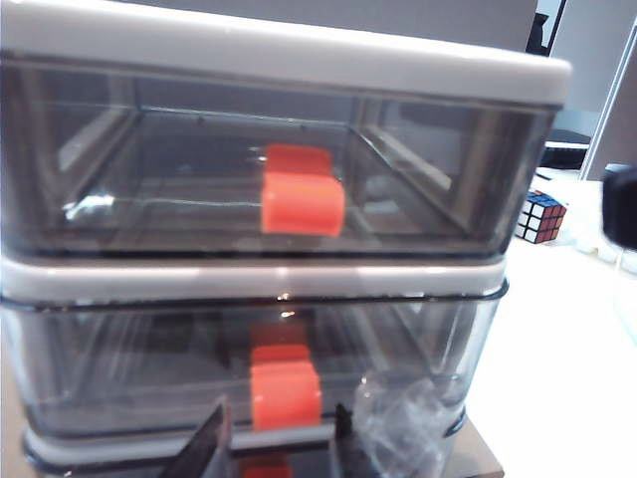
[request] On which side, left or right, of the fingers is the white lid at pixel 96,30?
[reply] left
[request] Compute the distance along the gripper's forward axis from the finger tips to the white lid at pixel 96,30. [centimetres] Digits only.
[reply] 2.9
